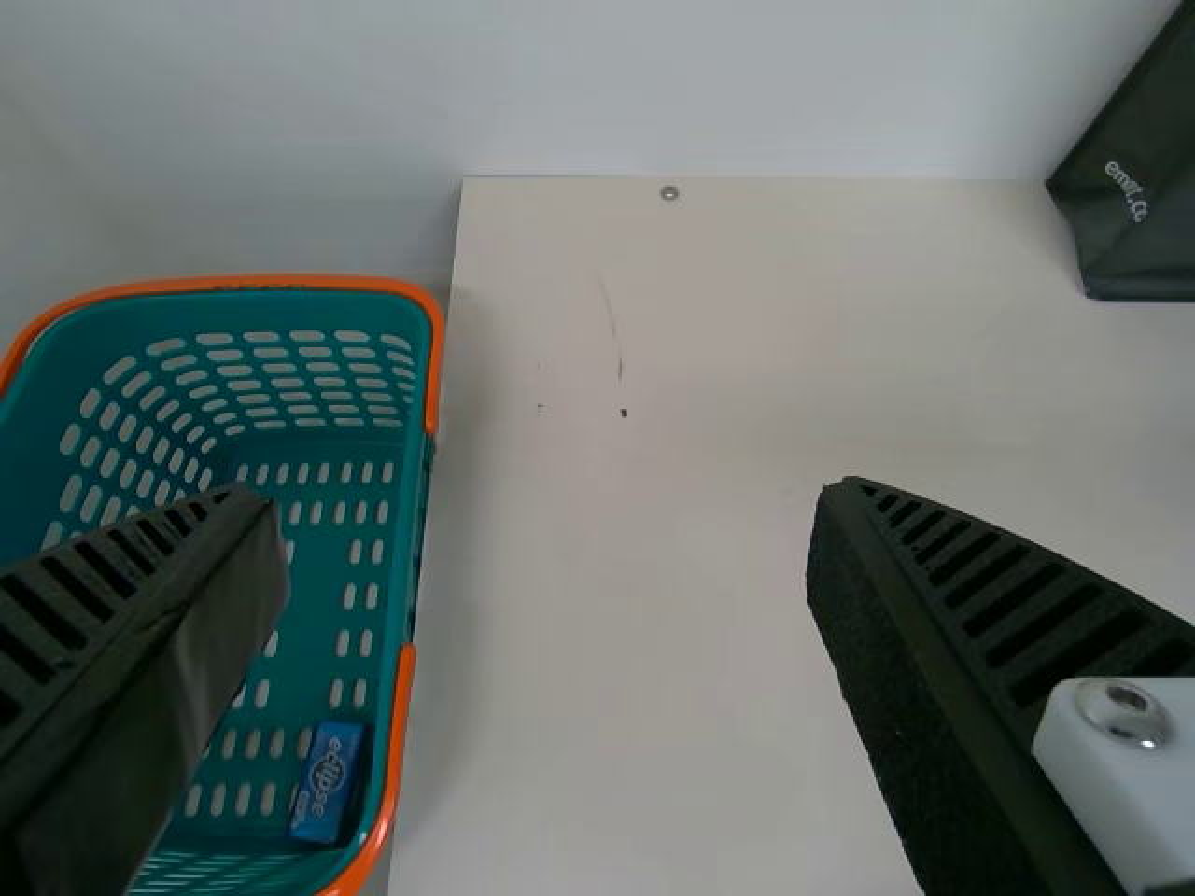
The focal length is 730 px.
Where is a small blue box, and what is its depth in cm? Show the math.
Position in the image: (327, 783)
Opposite edges: (300, 775), (351, 789)
Span in the image = sqrt((351 - 300)^2 + (789 - 775)^2) = 53 px
True span: about 3.8 cm
Distance = focal length * true span / span in the image = 730 * 3.8 / 53 = 52.3 cm
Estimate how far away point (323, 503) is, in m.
0.622
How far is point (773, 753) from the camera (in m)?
0.402
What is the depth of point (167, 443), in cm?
56.5
